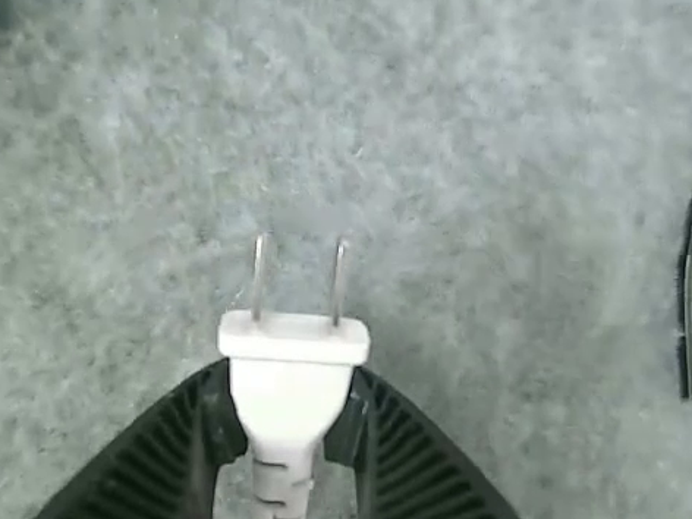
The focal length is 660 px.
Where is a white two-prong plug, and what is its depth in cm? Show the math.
Pixel: (293, 358)
Edge pixels: (231, 395), (352, 370)
Apparent size = sqrt((352 - 231)^2 + (395 - 370)^2) = 124 px
True size ≈ 2.1 cm
Depth = focal length * true size / apparent size = 660 * 2.1 / 124 = 11.2 cm
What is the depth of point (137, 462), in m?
0.097
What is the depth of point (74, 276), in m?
0.152
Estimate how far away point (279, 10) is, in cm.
16.4
